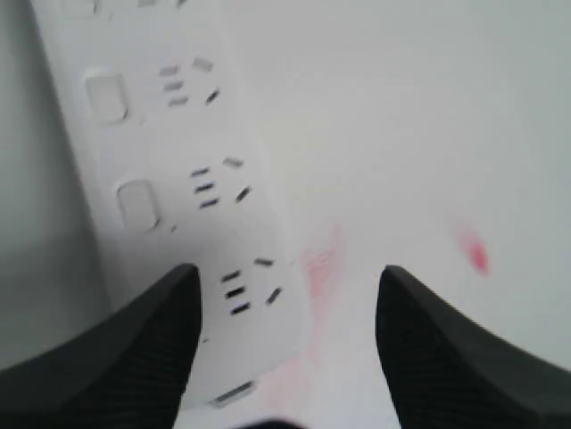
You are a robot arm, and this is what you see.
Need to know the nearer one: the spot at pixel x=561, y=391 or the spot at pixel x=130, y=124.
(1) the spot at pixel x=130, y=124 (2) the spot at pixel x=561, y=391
2
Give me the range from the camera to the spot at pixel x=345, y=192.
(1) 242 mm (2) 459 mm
1
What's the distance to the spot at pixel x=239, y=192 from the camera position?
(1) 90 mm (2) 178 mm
2
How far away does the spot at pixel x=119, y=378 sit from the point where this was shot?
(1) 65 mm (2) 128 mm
1
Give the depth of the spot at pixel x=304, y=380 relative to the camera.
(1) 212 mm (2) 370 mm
1
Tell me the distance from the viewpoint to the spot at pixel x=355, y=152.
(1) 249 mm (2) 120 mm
1
